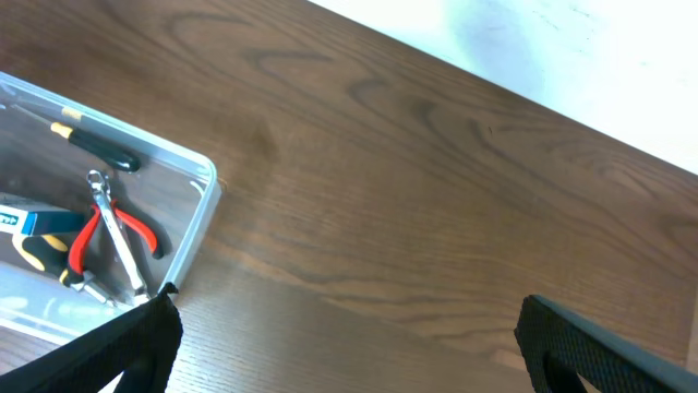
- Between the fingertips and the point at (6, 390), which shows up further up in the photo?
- the fingertips
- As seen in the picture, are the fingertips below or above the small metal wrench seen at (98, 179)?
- below
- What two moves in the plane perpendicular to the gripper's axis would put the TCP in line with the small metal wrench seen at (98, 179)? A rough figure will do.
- left 28 centimeters and down 8 centimeters
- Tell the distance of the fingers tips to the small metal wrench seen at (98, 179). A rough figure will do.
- about 42 centimeters
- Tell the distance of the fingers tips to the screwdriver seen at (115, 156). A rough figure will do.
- about 40 centimeters
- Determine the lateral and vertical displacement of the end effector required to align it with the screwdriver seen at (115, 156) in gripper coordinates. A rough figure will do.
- left 26 centimeters and down 5 centimeters
